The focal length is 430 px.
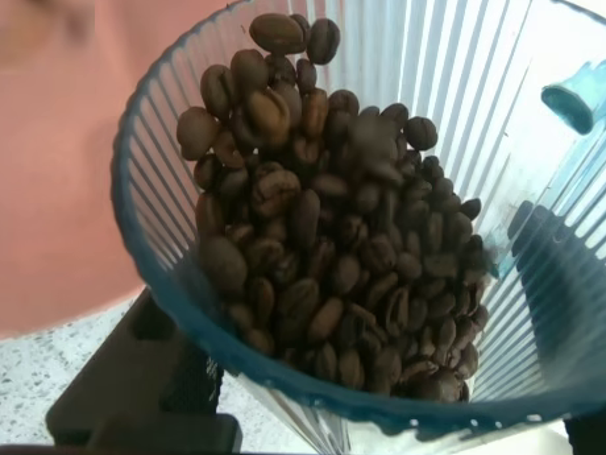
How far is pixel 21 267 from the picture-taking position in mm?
119

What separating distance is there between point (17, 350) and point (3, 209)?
0.300ft

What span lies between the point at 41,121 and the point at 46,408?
5.79 inches

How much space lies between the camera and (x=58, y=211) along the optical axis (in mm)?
136

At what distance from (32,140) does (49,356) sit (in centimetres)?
11.2

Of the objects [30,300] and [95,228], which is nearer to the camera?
[30,300]

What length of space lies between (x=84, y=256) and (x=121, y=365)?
0.065m

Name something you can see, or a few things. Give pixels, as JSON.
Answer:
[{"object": "ribbed blue-grey cup", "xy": [480, 214]}]

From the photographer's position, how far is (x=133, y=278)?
12.8cm

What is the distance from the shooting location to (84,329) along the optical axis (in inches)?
8.34

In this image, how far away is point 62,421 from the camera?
0.221 feet

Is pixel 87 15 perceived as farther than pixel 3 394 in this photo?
No

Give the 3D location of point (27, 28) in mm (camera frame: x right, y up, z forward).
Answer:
(-80, 58, 132)

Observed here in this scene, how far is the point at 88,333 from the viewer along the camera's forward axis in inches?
8.45

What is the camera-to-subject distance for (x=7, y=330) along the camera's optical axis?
102mm

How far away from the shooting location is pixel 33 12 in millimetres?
132

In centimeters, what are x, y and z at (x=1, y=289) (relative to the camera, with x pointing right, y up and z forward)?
(-7.3, -1.5, 11.1)

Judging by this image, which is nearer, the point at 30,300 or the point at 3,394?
the point at 30,300
